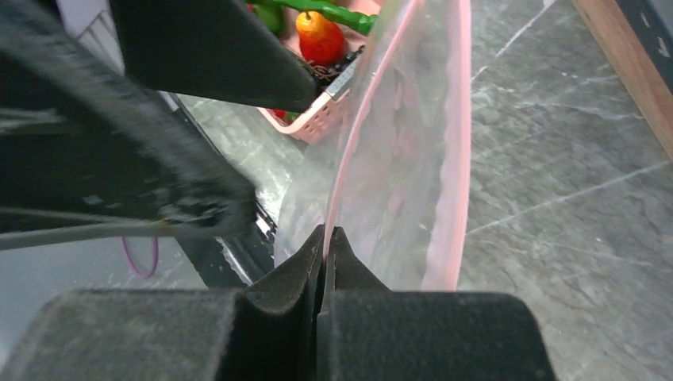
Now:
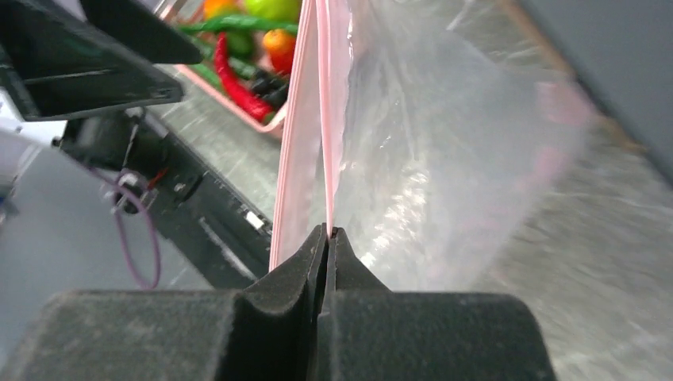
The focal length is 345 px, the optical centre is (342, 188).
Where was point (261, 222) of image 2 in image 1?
[268, 226]
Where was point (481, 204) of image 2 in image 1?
[520, 251]
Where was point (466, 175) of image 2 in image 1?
[508, 215]
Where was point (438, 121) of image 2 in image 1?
[485, 146]
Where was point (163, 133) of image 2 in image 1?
[174, 107]
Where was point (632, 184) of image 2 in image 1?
out of view
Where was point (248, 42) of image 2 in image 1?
[278, 17]
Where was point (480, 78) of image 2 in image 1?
[543, 102]
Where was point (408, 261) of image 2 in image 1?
hidden
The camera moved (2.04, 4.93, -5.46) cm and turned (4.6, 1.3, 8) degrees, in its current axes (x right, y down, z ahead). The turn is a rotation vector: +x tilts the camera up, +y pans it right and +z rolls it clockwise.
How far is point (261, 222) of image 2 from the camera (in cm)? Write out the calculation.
Match in image 1: (268, 226)
Lens distortion: small
Without the rotation = (268, 226) rotated by (-4.6, -1.3, -8) degrees = (267, 265)
Disparity in y = 265 − 222 = 43 px
Pixels from centre = 265 − 188 = 77 px
Depth = (focal length × move down − pixels from centre × move ahead) / disparity = (345 × 4.93 − 77 × (-5.46)) / 43 = (1700.85 − (-420.42)) / 43 = 2121.27 / 43 = 49.3 cm
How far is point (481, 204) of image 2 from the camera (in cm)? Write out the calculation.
Match in image 1: (520, 251)
Lens distortion: small
Without the rotation = (520, 251) rotated by (-4.6, -1.3, -8) degrees = (522, 254)
Disparity in y = 254 − 204 = 50 px
Pixels from centre = 254 − 188 = 66 px
Depth = (focal length × move down − pixels from centre × move ahead) / disparity = (345 × 4.93 − 66 × (-5.46)) / 50 = (1700.85 − (-360.36)) / 50 = 2061.21 / 50 = 41.2 cm
